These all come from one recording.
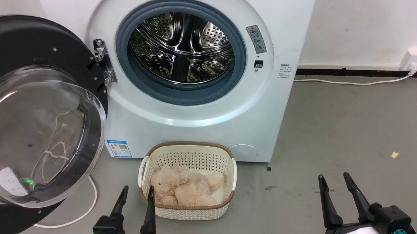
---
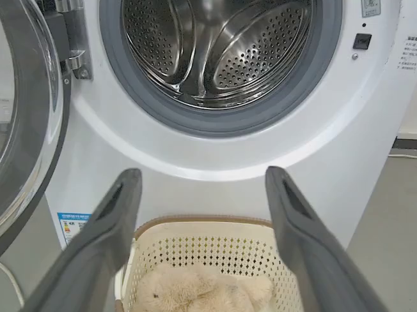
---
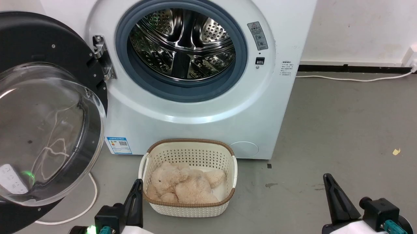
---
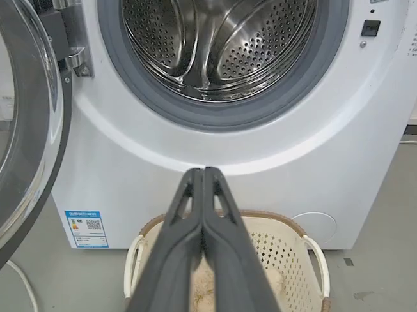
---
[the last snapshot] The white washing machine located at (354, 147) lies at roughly 519 millimeters from the camera.
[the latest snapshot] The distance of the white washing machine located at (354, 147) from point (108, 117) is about 408 millimeters.
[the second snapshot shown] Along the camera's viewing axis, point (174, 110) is 521 millimeters out.
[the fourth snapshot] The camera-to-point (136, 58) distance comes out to 470 millimeters.
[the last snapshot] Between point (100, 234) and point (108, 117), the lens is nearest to point (108, 117).
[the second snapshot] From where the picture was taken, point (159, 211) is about 598 millimeters away.
